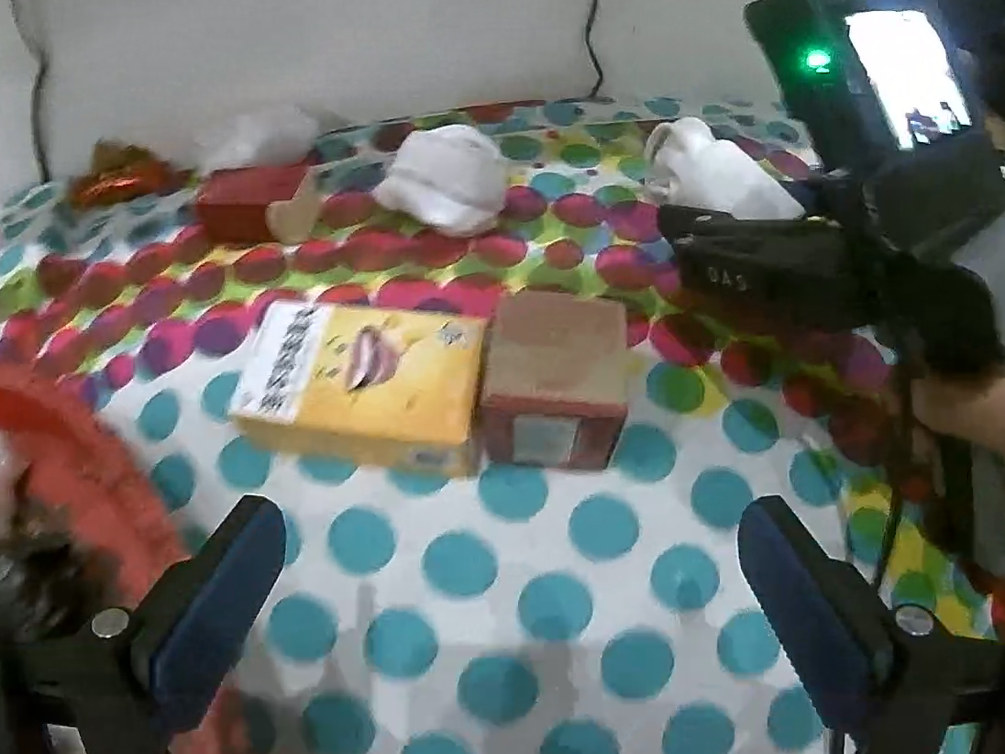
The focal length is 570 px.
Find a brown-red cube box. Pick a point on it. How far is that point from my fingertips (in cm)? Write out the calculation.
Where the fingertips would meet: at (510, 486), depth: about 13.1 cm
Brown-red cube box: at (557, 380), depth: about 17.1 cm
Ahead = object depth - fingertip depth = 17.1 - 13.1 = 4.0 cm
Right of the fingertips: about 1.4 cm
Down from the fingertips: about -2.3 cm
Straight-line distance = sqrt(ahead^2 + right^2 + down^2) = sqrt(4.0^2 + 1.4^2 + (-2.3)^2) = 4.8 cm
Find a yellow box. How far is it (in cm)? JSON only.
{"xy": [359, 389], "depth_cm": 18.4}
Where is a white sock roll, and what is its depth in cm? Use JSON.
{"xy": [442, 178], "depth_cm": 24.3}
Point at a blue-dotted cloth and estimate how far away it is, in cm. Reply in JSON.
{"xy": [515, 637], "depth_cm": 16.4}
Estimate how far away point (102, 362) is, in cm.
22.4
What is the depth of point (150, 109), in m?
0.281
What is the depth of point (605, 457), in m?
0.189
